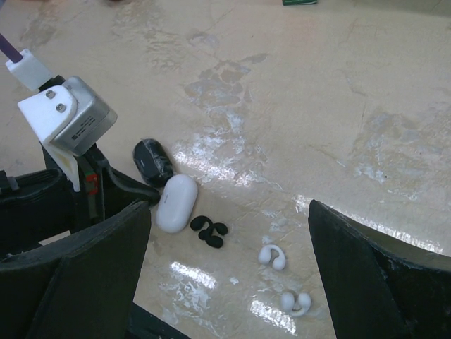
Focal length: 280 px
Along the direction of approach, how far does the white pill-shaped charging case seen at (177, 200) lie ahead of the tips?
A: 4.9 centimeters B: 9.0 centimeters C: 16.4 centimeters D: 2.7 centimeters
B: 9.0 centimeters
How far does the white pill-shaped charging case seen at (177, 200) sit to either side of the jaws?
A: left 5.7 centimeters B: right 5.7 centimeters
A: left 5.7 centimeters
